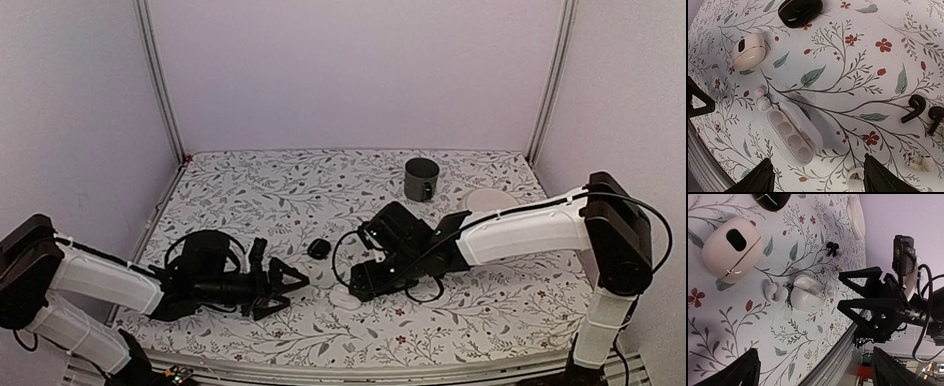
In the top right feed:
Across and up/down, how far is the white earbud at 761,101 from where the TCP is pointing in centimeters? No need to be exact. 6 cm to the left and 2 cm up
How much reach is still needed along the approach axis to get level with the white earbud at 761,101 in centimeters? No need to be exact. 7 cm
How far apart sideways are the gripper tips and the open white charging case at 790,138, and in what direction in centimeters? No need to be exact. 3 cm to the left
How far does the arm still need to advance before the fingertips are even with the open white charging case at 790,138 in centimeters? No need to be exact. 3 cm
